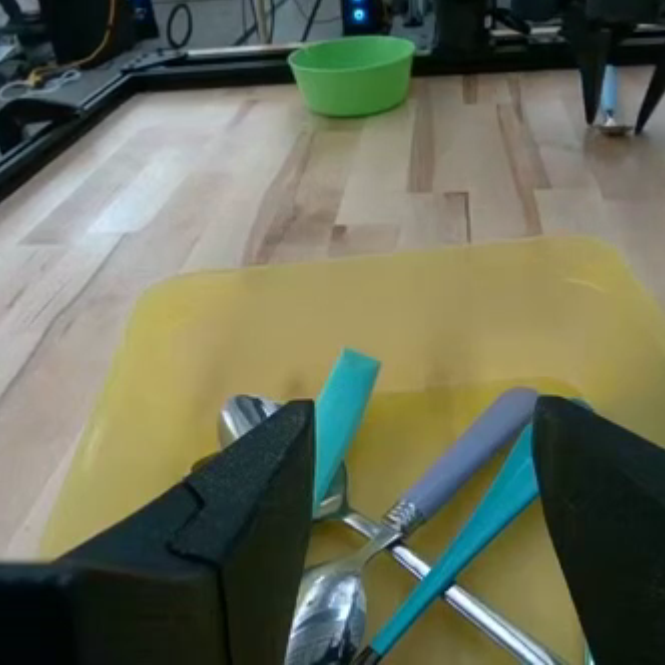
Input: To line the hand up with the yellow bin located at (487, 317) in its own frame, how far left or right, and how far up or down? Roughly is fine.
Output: right: 4 cm / down: 4 cm
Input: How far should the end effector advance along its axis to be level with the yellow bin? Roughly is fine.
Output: 15 cm
